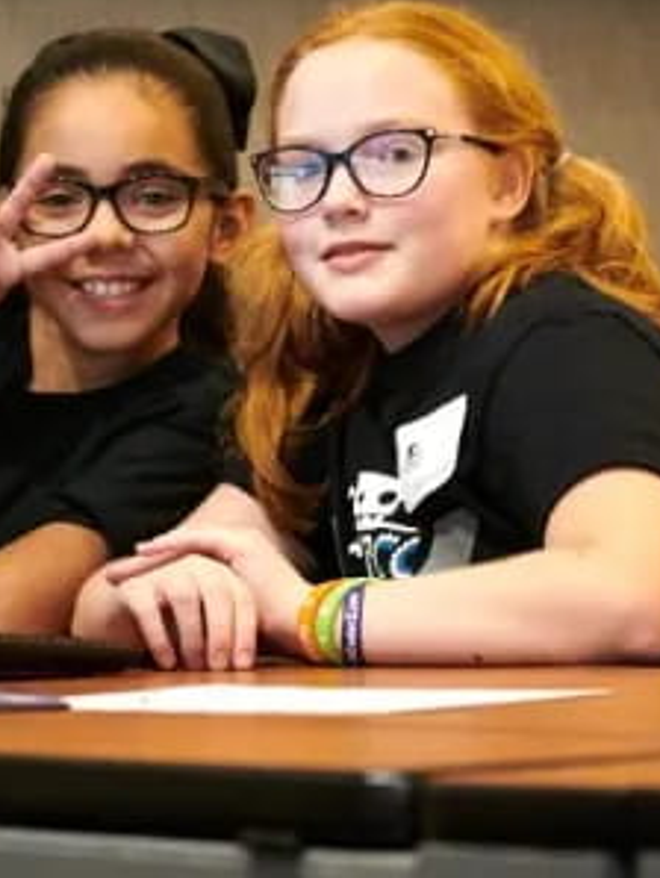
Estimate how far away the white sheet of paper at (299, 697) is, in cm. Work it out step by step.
Opposite edges: (60, 697), (579, 697)
Physical size ≈ 28.6 cm
Apparent size = 579 - 60 = 519 px
Focal length ≈ 5060 px
Depth = focal length × physical size / apparent size = 5060 × 28.6 / 519 = 278.8 cm
